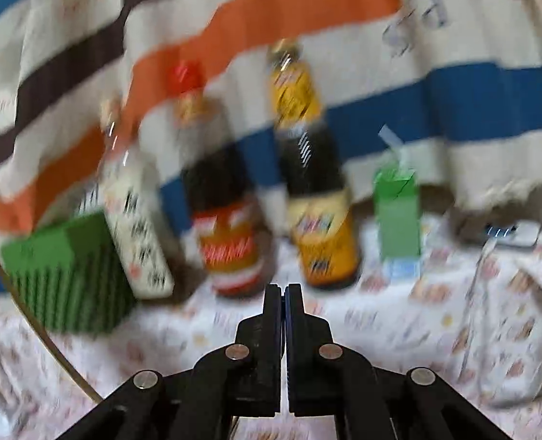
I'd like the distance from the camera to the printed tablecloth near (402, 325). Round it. Roughly 27 cm.
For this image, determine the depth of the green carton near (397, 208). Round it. About 26 cm from the camera.
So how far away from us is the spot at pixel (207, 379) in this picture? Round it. Depth: 7 cm.
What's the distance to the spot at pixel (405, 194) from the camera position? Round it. I'd estimate 25 cm.
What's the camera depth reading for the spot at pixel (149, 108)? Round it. It's about 30 cm away.
